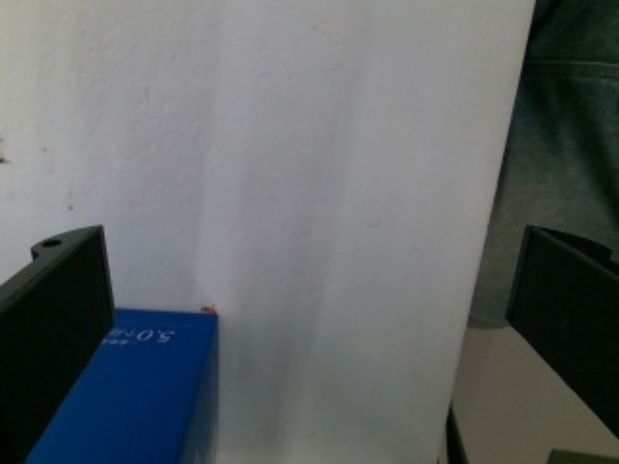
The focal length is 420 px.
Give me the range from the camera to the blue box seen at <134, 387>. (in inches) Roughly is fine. Around 7 in.
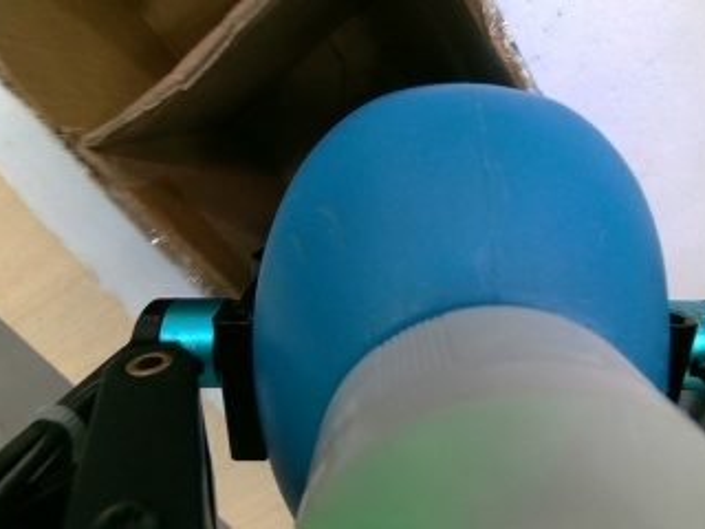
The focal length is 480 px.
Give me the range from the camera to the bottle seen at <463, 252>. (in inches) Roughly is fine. Around 3 in.
